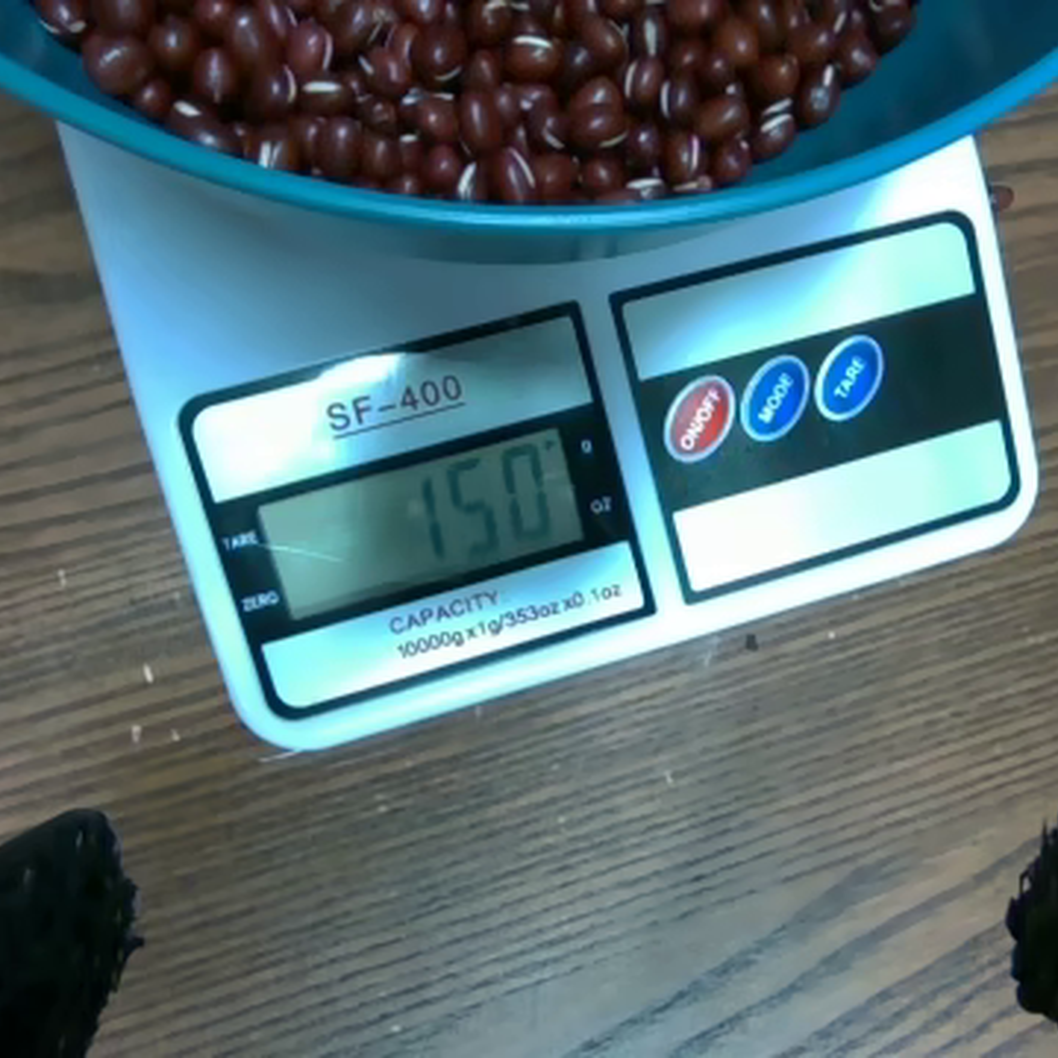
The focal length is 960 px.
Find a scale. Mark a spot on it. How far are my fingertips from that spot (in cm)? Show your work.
Where the fingertips would meet: pixel (589, 869), depth ≈ 9.5 cm
Scale: pixel (518, 468), depth ≈ 16.3 cm
Ahead = object depth - fingertip depth = 16.3 - 9.5 = 6.8 cm
Right of the fingertips ≈ -1.3 cm
Down from the fingertips ≈ -4.4 cm
Distance = √(ahead² + right² + down²) = √(6.8² + (-1.3)² + (-4.4)²) = 8.2 cm
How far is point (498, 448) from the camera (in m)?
0.16
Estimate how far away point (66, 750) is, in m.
0.17
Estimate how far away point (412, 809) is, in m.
0.18
